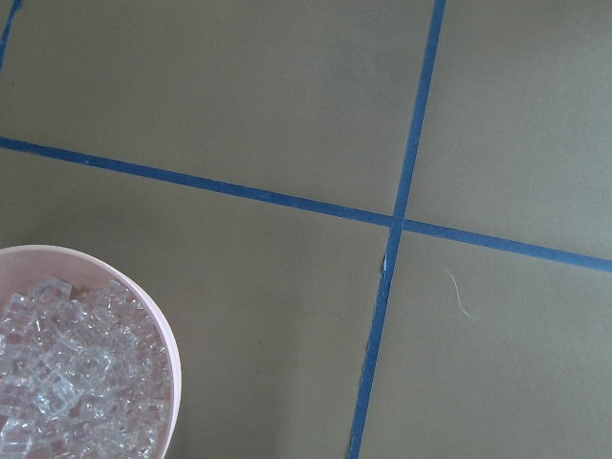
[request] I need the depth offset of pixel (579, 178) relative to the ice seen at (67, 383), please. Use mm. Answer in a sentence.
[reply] Along the depth axis, pixel (579, 178) lies beyond the ice seen at (67, 383) by 66 mm.
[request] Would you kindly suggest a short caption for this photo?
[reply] Container of clear pieces on a tiled surface
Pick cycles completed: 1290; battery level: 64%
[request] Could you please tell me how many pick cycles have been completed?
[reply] 1290 pick cycles
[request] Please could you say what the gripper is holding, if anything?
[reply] No gripper or held object is visible.
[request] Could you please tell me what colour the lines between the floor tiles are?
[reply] The lines between the tiles are blue.
